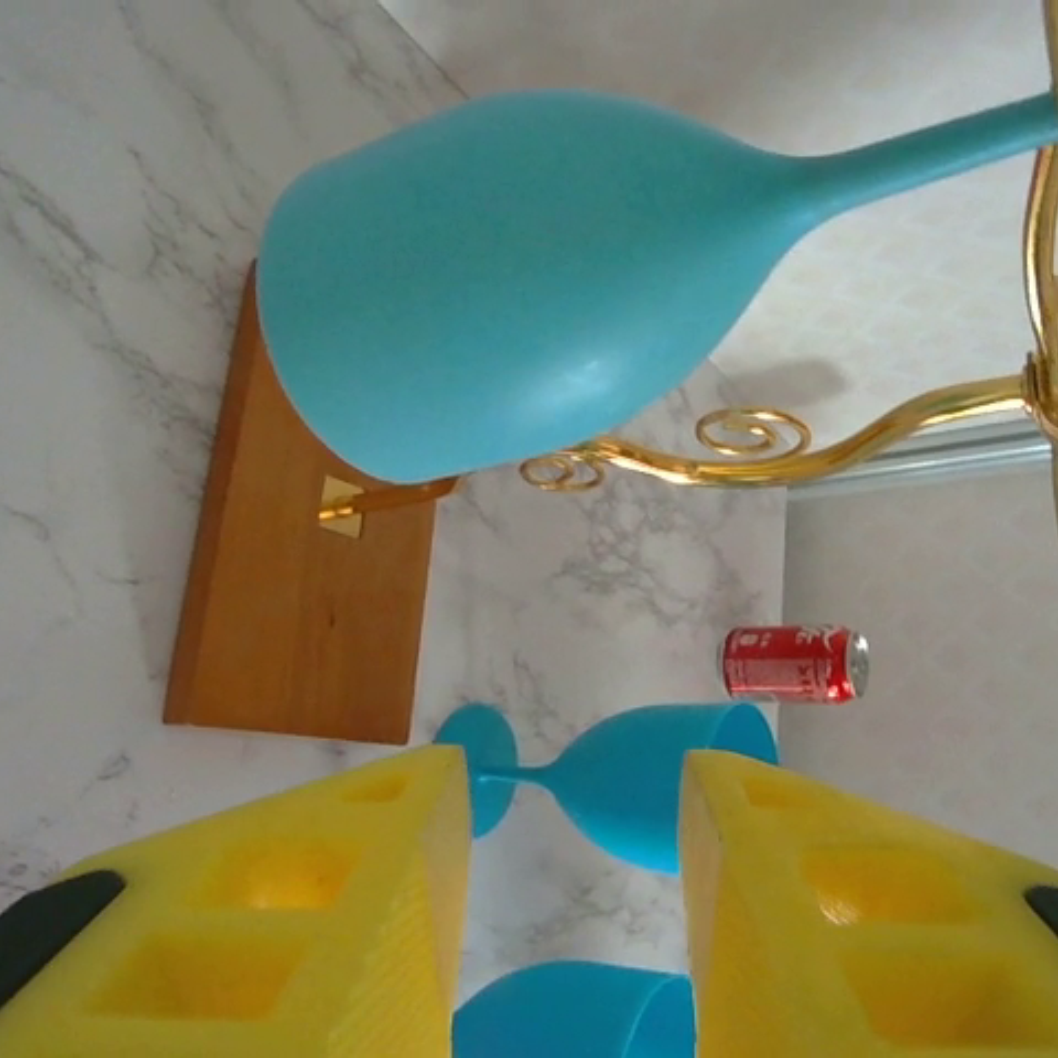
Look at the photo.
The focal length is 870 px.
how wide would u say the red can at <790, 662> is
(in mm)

I'd say 60 millimeters.

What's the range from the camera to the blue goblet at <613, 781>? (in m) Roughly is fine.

That's 0.40 meters.

